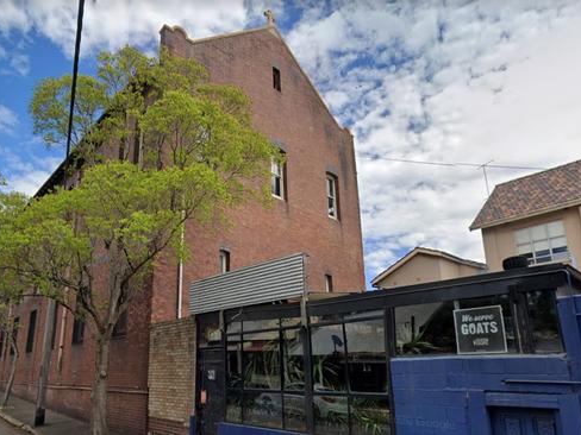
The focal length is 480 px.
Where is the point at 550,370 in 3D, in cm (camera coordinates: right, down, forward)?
(344, 202, 641)

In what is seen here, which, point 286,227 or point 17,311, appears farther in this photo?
point 17,311

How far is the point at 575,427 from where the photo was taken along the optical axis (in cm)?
610

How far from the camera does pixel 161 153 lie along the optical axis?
1254 cm

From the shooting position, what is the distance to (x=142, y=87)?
12439 millimetres

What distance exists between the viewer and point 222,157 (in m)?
11.0

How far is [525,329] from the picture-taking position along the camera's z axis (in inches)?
267

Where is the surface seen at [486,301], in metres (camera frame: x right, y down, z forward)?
(2.93, 1.25, 7.25)

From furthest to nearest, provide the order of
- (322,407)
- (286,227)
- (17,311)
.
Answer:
1. (17,311)
2. (286,227)
3. (322,407)

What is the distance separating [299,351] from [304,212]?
31.0 ft

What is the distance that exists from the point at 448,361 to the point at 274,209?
10.5 meters

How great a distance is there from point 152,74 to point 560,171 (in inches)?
781

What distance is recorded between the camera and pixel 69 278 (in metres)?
11.9

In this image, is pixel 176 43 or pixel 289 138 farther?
pixel 289 138

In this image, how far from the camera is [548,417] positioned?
6.43 m

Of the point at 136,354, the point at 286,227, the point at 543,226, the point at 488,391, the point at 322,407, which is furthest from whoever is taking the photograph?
the point at 543,226

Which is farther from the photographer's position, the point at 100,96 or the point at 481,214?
the point at 481,214

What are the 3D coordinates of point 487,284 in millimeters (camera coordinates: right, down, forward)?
(2933, 1001, 7218)

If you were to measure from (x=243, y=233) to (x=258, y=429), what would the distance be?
23.4 ft

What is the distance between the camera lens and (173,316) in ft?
44.5

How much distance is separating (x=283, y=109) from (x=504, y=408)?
14481mm

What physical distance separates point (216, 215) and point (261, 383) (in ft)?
16.8

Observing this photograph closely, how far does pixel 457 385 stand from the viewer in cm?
716
